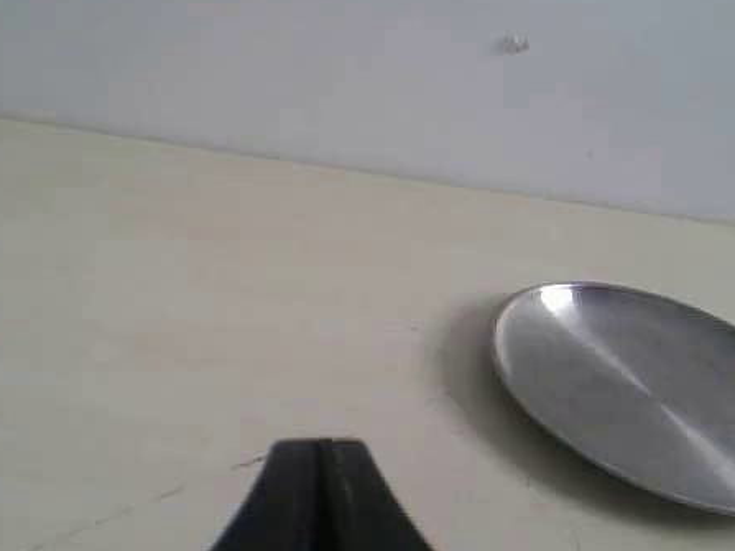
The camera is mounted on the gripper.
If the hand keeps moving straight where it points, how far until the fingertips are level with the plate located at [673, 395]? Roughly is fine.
0.33 meters from the fingertips.
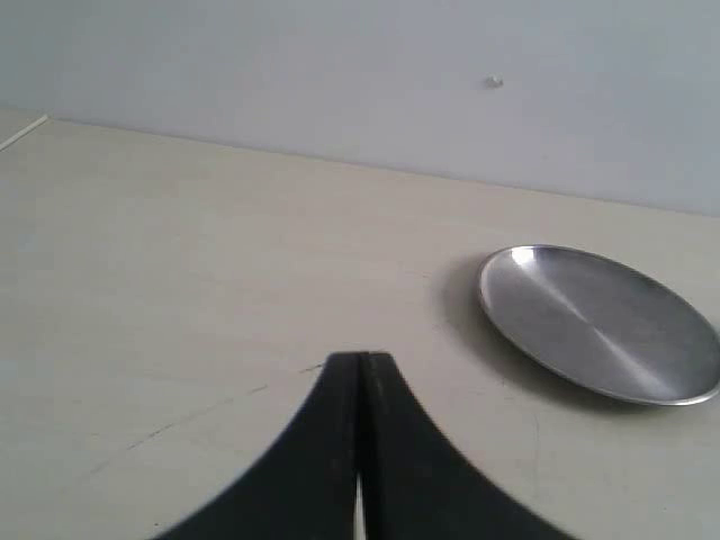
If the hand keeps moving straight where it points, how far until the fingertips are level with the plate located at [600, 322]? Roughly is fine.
0.33 meters from the fingertips.
